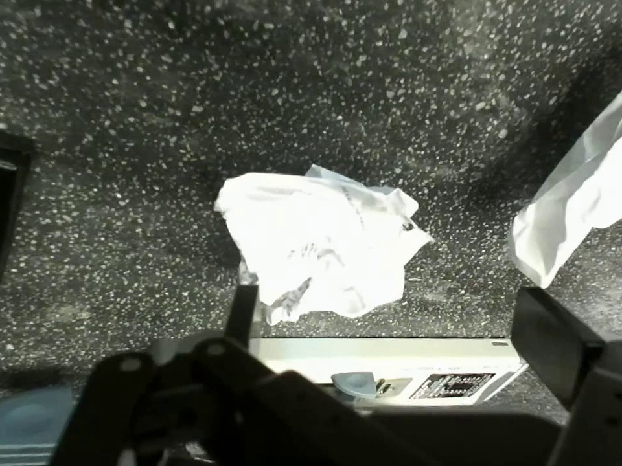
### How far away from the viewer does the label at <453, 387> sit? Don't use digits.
Three hundred ninety-nine millimetres.

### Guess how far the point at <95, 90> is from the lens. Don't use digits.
One hundred eighty-two millimetres.

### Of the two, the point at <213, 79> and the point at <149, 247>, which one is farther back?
The point at <149, 247>.

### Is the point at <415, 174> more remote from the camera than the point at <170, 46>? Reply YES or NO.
YES.

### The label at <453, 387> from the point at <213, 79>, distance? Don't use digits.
Three hundred twenty-five millimetres.

